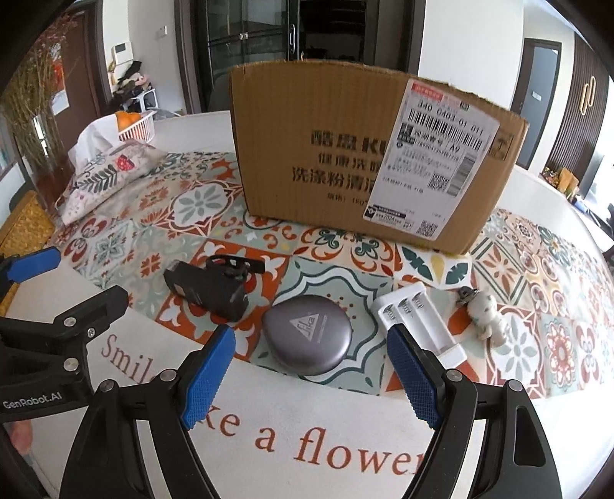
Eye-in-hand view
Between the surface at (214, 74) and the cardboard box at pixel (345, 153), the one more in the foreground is the cardboard box at pixel (345, 153).
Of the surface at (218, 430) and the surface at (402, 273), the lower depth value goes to the surface at (218, 430).
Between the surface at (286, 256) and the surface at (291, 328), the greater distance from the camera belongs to the surface at (286, 256).
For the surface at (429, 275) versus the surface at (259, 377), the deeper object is the surface at (429, 275).
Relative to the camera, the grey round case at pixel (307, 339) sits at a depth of 138 mm.
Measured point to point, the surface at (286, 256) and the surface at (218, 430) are 155 mm apart.
